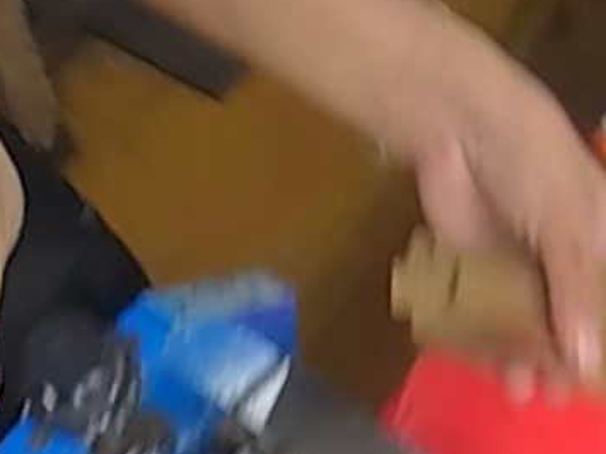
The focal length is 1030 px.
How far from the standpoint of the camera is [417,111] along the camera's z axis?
401 millimetres

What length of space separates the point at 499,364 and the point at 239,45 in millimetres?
166

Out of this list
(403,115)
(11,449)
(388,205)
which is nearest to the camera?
(11,449)

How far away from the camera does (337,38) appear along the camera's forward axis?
0.410 meters

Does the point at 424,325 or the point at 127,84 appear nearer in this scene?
the point at 424,325

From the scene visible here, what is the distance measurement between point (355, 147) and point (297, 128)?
10.2 cm

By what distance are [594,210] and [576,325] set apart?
1.76 inches

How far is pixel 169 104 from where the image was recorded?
1.726 meters

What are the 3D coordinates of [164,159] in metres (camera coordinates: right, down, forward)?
(-0.232, -0.113, 1.741)

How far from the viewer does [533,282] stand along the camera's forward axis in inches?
15.64

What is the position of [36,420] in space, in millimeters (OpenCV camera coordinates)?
(-94, 68, 364)

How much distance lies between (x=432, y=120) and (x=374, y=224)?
4.045ft

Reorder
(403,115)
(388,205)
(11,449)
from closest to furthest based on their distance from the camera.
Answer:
1. (11,449)
2. (403,115)
3. (388,205)

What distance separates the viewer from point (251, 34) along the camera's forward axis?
0.418 metres

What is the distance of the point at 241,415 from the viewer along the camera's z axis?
20.09 inches

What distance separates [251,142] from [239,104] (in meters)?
0.064

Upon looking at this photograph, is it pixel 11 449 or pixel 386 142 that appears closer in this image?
pixel 11 449

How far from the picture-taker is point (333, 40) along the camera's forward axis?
410 millimetres

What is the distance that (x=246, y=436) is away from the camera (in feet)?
1.681

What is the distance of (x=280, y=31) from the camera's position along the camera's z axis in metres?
0.413

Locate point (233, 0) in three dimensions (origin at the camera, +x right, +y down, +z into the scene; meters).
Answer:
(-0.028, -0.090, 0.415)

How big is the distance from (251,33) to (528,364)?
0.170m

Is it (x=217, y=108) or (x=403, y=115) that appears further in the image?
(x=217, y=108)
